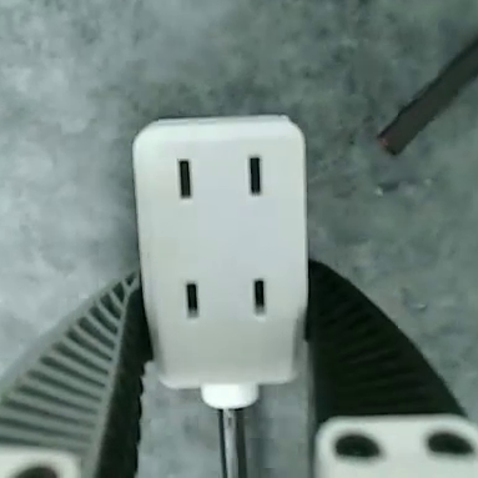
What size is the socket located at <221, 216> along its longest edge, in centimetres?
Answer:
About 5 centimetres.
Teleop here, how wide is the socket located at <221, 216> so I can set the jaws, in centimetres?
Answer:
Maybe 3 centimetres.
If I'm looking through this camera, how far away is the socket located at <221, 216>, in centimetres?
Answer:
Approximately 9 centimetres.
